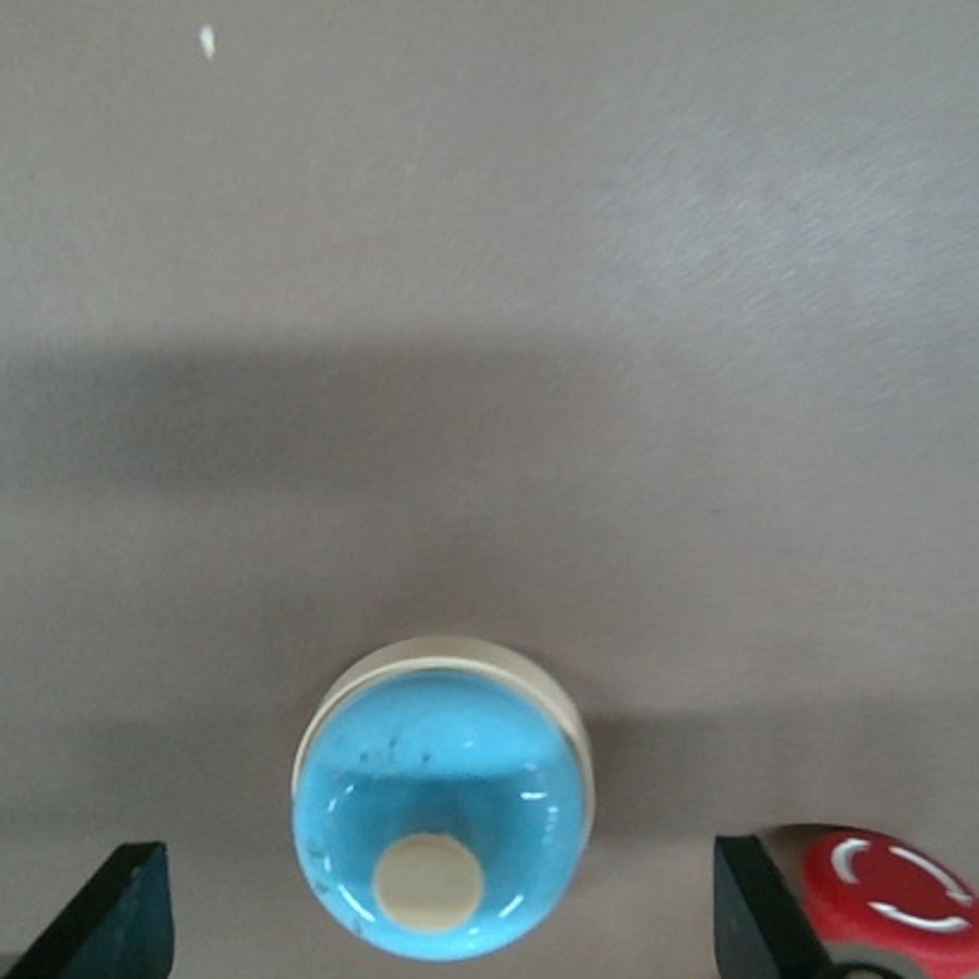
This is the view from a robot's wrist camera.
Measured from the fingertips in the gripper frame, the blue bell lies 0.0 cm left, 0.8 cm up and 0.6 cm forward.
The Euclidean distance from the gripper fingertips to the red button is 9.2 cm.
